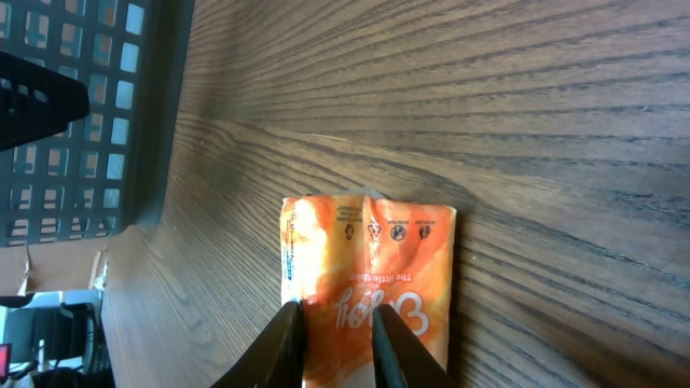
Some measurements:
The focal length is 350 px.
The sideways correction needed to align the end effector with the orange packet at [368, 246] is 0.7 centimeters right.
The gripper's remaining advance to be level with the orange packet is 1.2 centimeters.
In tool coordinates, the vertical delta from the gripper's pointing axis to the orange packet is 1.6 centimeters up.
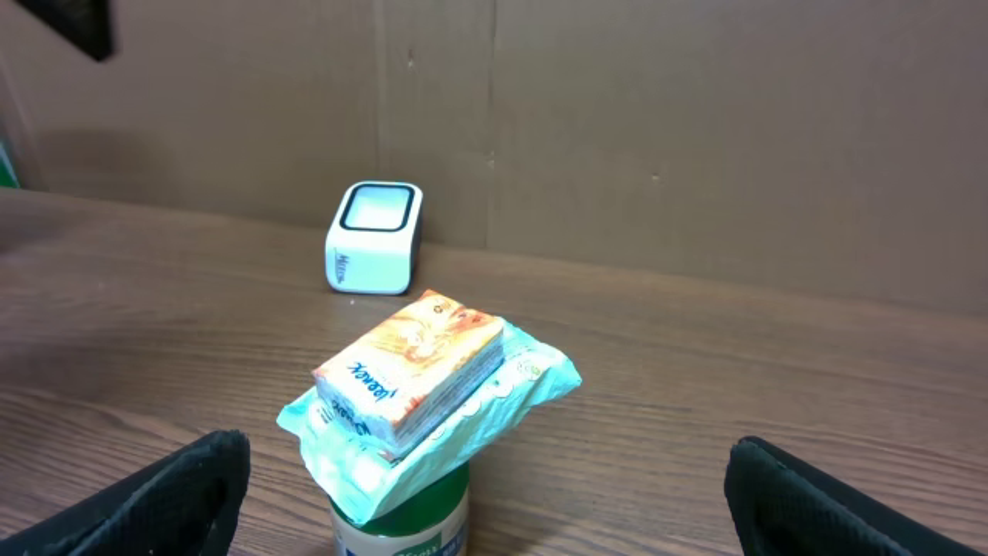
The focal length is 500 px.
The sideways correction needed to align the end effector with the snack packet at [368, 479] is 4.7 centimeters left.
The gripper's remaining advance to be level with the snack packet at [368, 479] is 7.2 centimeters.
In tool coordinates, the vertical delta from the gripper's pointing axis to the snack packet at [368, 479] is 8.2 centimeters down.
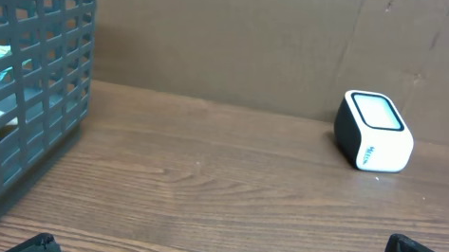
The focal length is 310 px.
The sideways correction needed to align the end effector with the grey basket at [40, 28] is 15.1 centimeters left.
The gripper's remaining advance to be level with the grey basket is 20.6 centimeters.
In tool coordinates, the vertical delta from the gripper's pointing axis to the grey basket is 4.4 centimeters up.
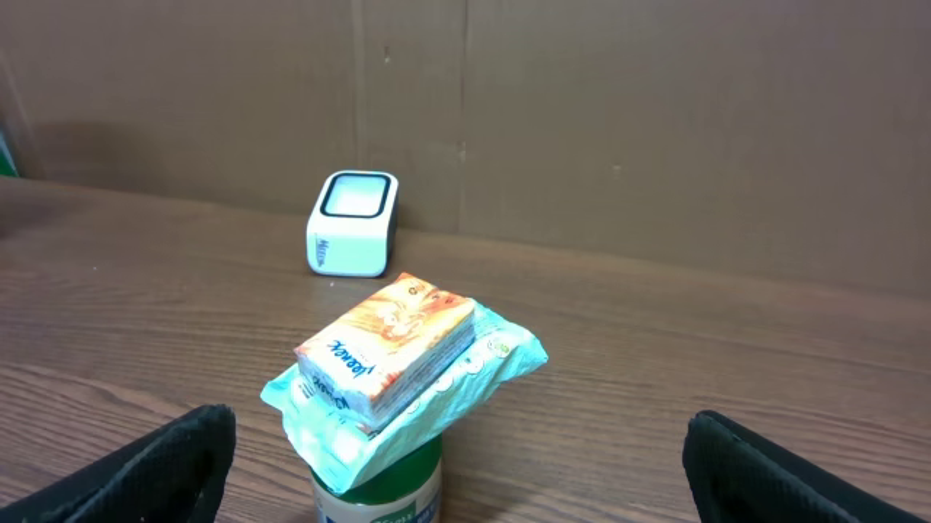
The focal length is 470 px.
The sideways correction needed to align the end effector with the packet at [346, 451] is 4.8 centimeters left.
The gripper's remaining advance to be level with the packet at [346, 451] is 7.2 centimeters.
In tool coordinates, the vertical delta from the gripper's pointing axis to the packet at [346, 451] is 8.2 centimeters down.
